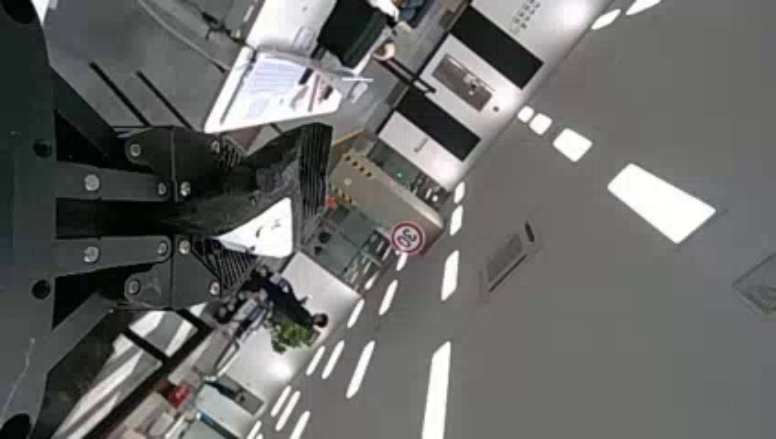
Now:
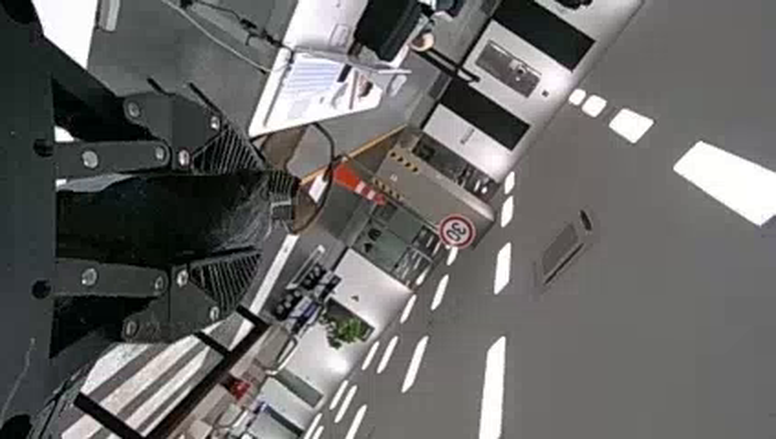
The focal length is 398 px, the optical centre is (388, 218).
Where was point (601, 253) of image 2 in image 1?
[542, 263]
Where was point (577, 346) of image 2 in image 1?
[517, 351]
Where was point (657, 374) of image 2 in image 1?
[588, 377]
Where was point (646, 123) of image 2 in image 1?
[586, 143]
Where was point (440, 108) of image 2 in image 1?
[395, 116]
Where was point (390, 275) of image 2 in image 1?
[339, 279]
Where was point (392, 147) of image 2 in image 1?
[347, 151]
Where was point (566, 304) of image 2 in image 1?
[508, 311]
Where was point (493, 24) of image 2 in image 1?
[450, 39]
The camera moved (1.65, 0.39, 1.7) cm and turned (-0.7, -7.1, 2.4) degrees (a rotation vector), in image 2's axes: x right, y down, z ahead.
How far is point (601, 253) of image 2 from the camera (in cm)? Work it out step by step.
In image 1: (542, 263)
Lens distortion: small
With the camera's turn undone = (542, 263) rotated by (0.7, 7.1, -2.4) degrees = (603, 253)
Shift in x = 603 - 601 = 2 px, too small to triangulate
Depth: about 336.6 cm
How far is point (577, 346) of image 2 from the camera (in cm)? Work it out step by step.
In image 1: (517, 351)
Lens distortion: small
With the camera's turn undone = (517, 351) rotated by (0.7, 7.1, -2.4) degrees = (579, 345)
Shift in x = 579 - 577 = 2 px, too small to triangulate
Depth: about 284.6 cm
